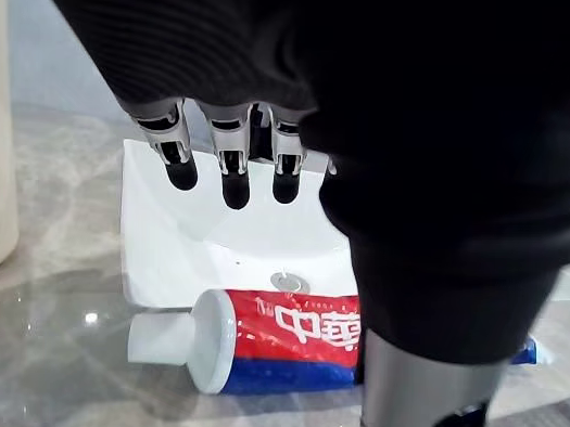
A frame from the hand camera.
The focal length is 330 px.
**Question:** From the camera, how far is the spot at 539,422?
**Answer:** Looks like 18.8 cm.

**Question:** Along the viewing direction, how far away is the spot at 233,259?
**Answer:** The spot at 233,259 sits about 43.2 cm away.

**Question:** I'd like the distance from the camera to the spot at 422,335.
**Answer:** Roughly 5.1 cm.

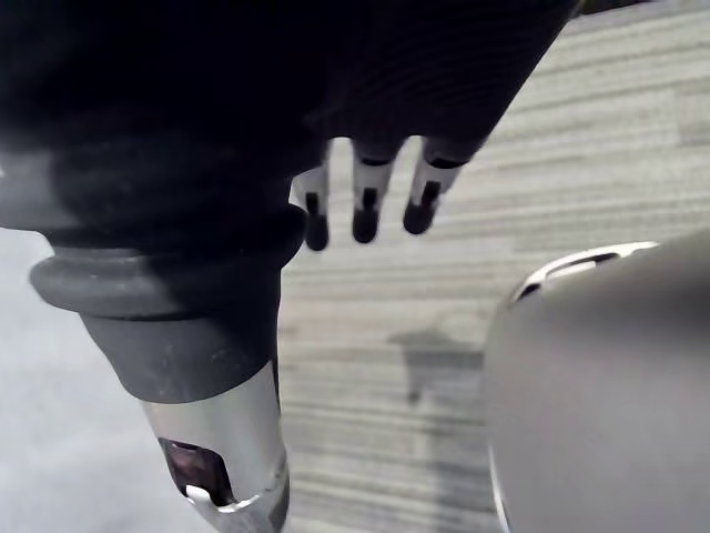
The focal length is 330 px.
**Question:** From the camera, how far is the spot at 439,101?
**Answer:** Looks like 7.7 cm.

**Question:** Along the viewing direction, how far away is the spot at 49,208?
**Answer:** The spot at 49,208 sits about 4.5 cm away.

**Question:** I'd like the distance from the camera to the spot at 668,430.
**Answer:** Roughly 14.3 cm.

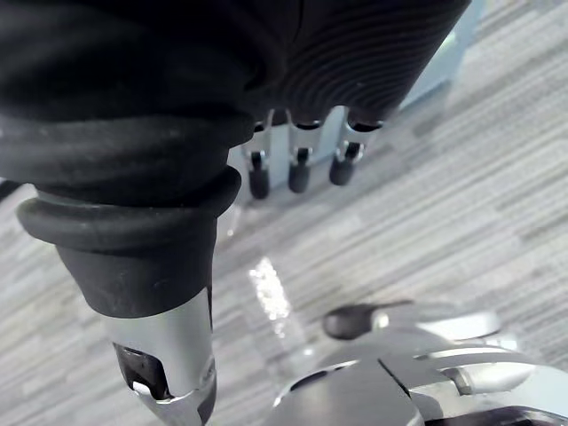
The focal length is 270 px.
**Question:** From the camera, how far is the spot at 234,216?
**Answer:** Looks like 66.8 cm.

**Question:** Along the viewing direction, how far away is the spot at 49,351?
**Answer:** The spot at 49,351 sits about 78.8 cm away.

**Question:** I'd like the distance from the camera to the spot at 227,94.
**Answer:** Roughly 5.3 cm.

